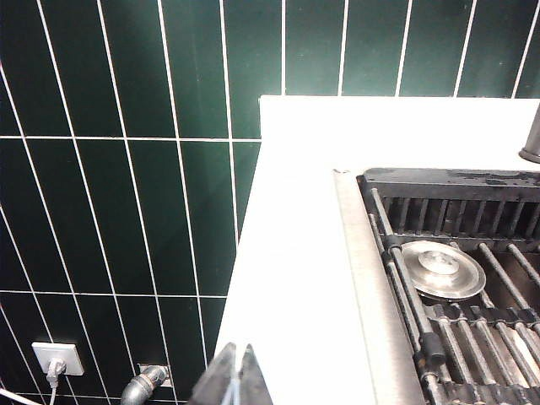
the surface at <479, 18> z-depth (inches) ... 18.5
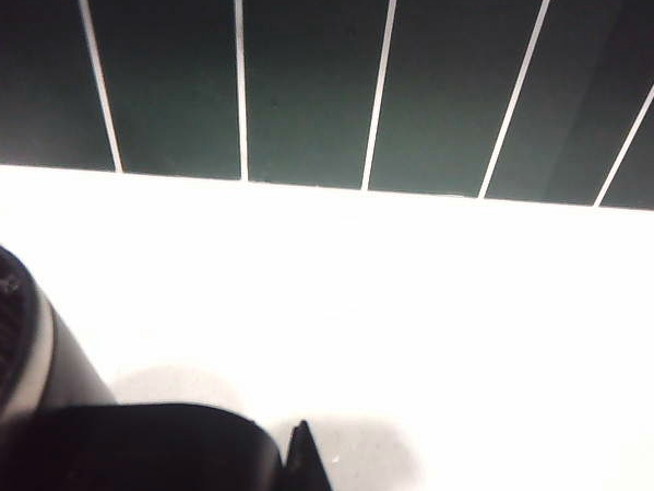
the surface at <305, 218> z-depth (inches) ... 12.6
